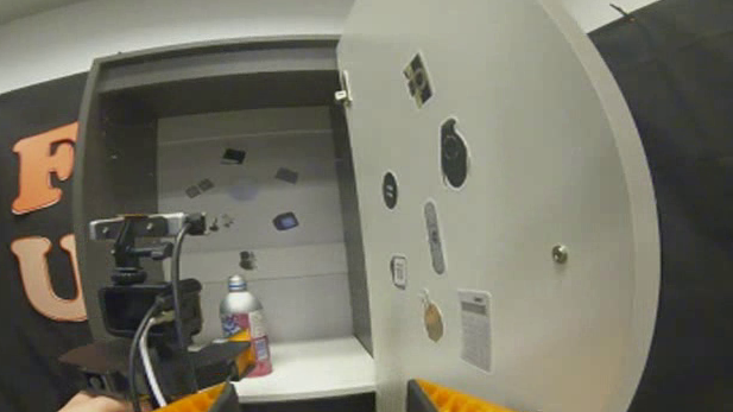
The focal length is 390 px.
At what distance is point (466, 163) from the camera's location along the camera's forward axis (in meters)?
0.229

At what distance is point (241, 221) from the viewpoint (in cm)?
82.9

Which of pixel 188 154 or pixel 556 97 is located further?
pixel 188 154

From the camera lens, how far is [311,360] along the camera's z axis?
0.678 meters

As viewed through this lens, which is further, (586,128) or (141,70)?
(141,70)

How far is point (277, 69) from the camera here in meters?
0.575

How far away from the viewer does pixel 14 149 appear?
0.639 meters

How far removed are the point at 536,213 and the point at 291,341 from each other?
80.7 cm

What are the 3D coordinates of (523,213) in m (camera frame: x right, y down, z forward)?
(0.079, 0.003, 0.178)

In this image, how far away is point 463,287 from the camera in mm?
244

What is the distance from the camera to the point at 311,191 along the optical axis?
34.98 inches

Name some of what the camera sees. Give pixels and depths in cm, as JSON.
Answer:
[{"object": "open door", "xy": [505, 197], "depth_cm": 19.2}]

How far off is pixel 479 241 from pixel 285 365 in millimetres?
578

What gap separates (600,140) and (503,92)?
0.071m

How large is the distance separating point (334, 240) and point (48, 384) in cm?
86.8

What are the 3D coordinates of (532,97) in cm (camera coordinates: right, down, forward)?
(7.9, -5.8, 15.9)

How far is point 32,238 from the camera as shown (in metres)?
0.638

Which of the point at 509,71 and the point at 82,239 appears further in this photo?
the point at 82,239
